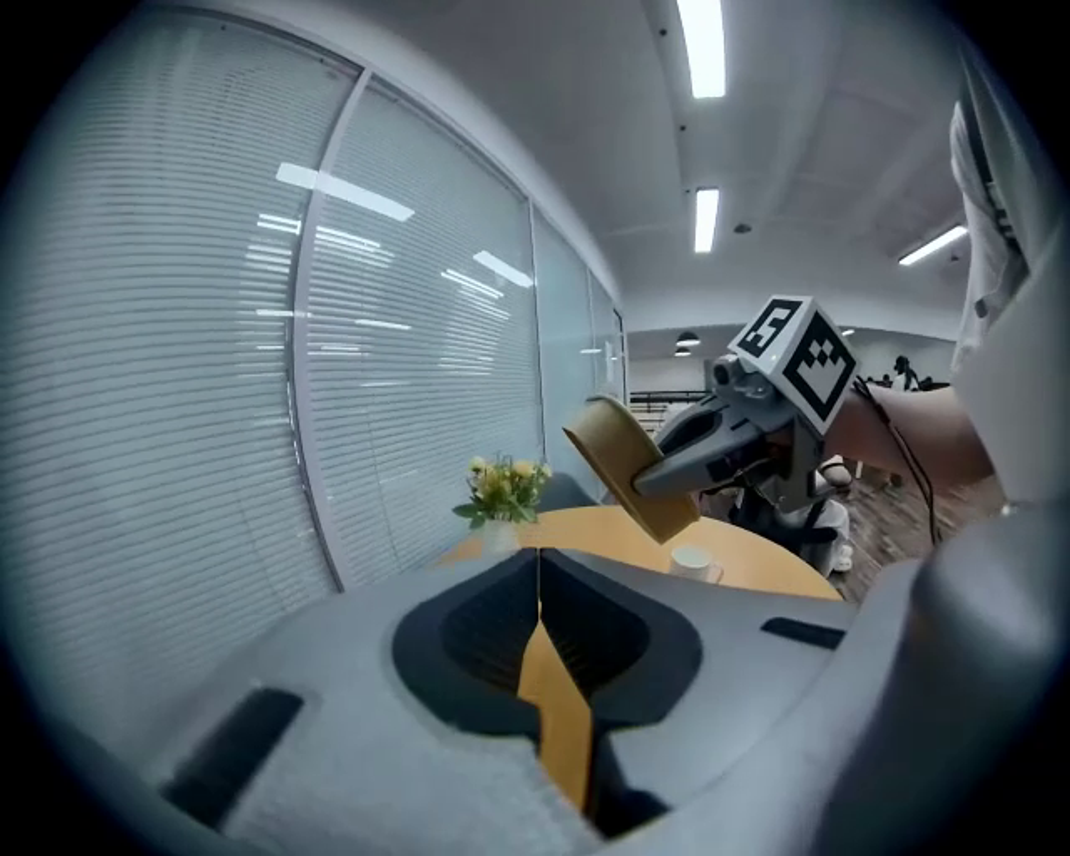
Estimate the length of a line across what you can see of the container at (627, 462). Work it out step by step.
Actual size: about 5.1 cm
Opposite edges: (607, 487), (657, 448)
Size in pixels = sqrt((657 - 607)^2 + (487 - 448)^2) = 63 px
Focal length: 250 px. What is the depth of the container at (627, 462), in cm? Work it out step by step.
Distance from the camera = focal length * actual size / size in pixels = 250 * 5.1 / 63 = 20.2 cm
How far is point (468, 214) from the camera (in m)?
0.842
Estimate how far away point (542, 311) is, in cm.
136.2
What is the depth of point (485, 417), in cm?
98.1
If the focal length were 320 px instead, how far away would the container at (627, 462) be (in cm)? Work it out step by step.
Distance from the camera = focal length * actual size / size in pixels = 320 * 5.1 / 63 = 25.9 cm
